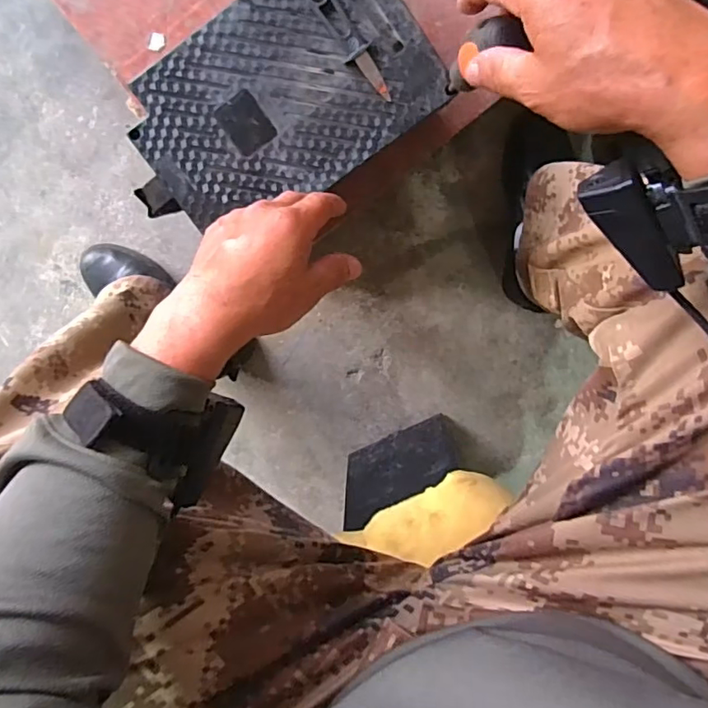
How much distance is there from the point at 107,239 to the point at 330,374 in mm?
372

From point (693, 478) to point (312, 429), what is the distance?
0.566 metres

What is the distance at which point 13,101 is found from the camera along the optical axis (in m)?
0.679

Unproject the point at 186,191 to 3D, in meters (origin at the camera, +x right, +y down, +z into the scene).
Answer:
(-0.152, -0.151, 0.469)

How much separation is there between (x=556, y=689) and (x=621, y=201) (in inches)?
8.80

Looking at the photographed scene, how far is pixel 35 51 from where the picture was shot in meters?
0.659

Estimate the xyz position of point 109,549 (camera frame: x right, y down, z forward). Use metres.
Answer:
(-0.125, 0.095, 0.300)

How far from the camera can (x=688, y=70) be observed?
0.201 meters

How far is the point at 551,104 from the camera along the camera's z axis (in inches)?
9.64

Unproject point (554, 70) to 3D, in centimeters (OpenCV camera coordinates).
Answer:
(9.5, -13.5, 23.2)

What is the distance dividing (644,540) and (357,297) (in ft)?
1.584

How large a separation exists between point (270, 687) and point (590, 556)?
232 mm

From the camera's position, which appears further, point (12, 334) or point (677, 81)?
point (12, 334)

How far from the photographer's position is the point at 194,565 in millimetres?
401

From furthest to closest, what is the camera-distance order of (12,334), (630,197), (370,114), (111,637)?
(12,334) > (370,114) > (111,637) > (630,197)

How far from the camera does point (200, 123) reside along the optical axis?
1.473ft

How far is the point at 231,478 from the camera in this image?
0.475m

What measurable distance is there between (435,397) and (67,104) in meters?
0.655

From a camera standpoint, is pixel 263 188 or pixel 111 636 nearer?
pixel 111 636

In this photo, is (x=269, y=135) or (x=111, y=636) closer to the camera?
(x=111, y=636)

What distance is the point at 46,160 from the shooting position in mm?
711

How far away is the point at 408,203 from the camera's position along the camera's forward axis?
2.353 feet

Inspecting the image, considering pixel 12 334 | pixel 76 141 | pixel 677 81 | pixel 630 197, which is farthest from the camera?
pixel 12 334
